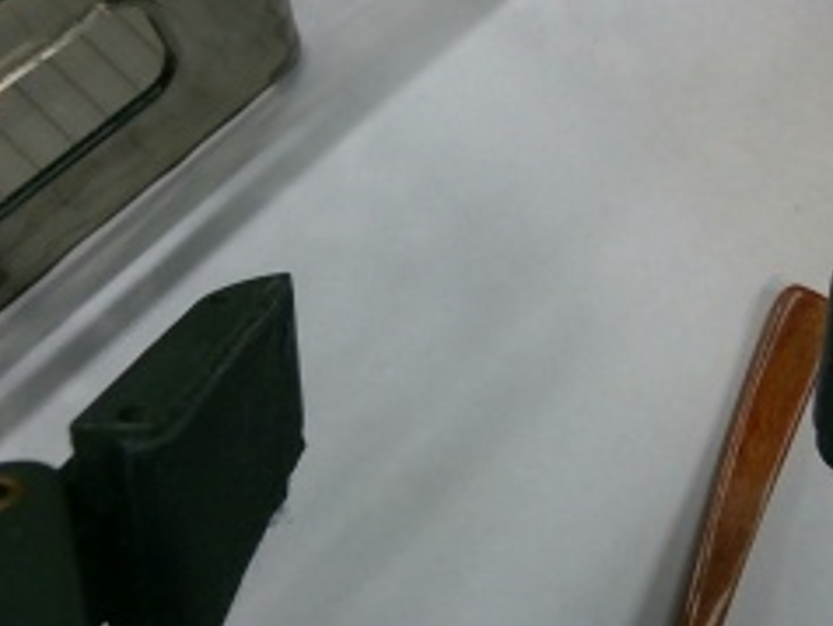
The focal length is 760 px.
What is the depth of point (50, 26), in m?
0.125
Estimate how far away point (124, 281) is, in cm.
18.0
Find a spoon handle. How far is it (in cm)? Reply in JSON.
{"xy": [785, 358], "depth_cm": 18.6}
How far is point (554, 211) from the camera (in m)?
0.196
